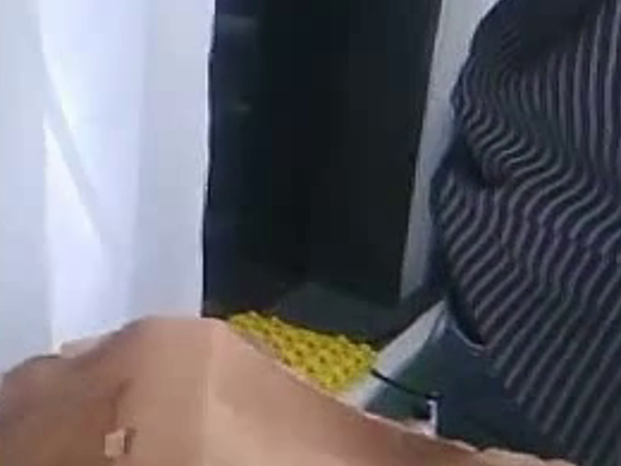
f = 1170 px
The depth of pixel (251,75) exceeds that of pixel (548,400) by 72.7 inches.
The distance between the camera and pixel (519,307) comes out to 26.4 inches.
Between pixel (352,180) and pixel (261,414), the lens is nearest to pixel (261,414).
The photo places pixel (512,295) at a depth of 26.5 inches.
